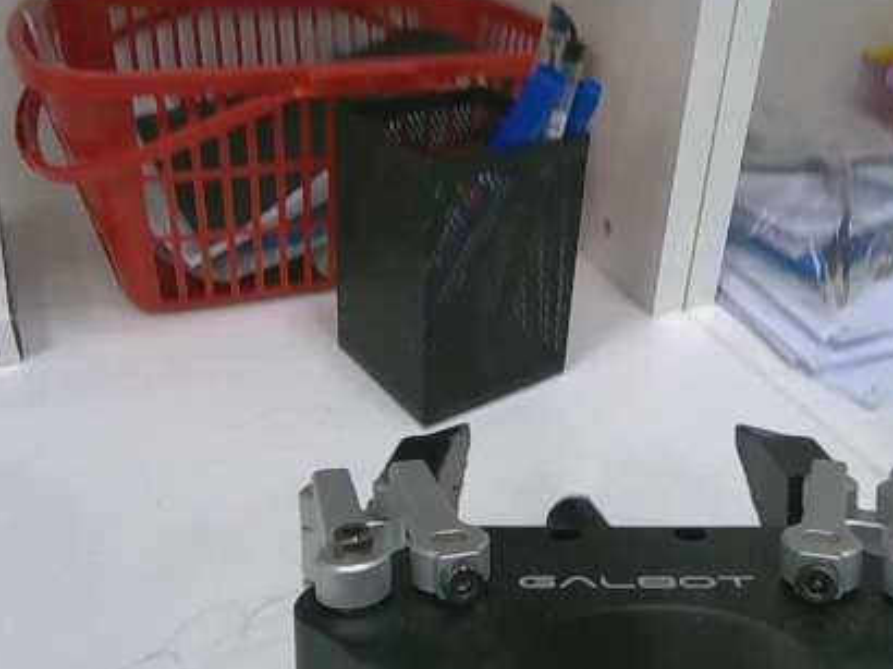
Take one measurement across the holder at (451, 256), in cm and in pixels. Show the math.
Real size ≈ 9.7 cm
Opposite edges: (334, 256), (576, 256)
Apparent size = 576 - 334 = 242 px
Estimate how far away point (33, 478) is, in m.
0.286
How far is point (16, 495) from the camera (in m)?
0.278
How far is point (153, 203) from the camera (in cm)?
35.4
